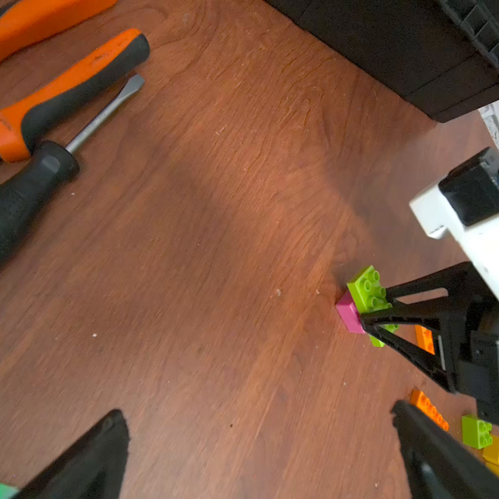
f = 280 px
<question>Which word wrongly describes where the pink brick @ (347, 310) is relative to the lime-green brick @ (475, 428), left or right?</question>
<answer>right</answer>
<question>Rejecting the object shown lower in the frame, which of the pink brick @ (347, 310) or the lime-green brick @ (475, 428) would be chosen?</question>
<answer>the pink brick</answer>
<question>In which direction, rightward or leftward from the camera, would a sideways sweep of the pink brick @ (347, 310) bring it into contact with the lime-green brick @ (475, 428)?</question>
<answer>rightward</answer>
